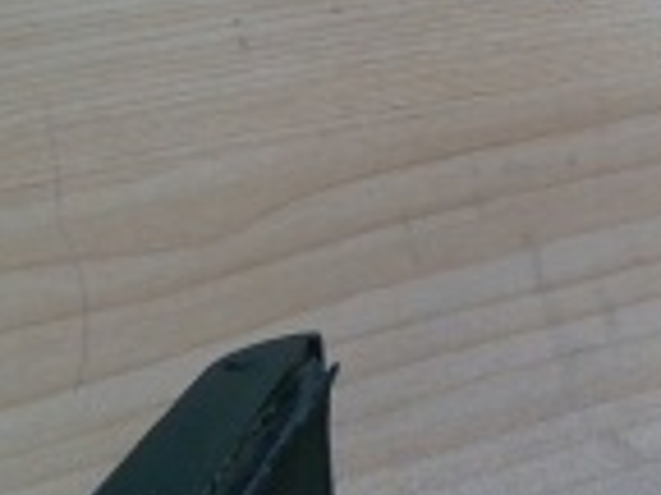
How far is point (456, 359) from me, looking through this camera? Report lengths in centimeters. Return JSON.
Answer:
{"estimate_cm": 15.3}
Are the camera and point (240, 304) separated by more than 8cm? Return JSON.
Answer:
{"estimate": true}
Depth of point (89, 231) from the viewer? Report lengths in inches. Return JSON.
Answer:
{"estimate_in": 7.1}
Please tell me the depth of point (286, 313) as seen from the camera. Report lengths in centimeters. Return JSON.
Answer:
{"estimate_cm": 16.4}
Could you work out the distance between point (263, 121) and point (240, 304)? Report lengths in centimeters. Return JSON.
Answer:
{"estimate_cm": 3.9}
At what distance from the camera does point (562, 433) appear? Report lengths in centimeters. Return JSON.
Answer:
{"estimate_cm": 14.3}
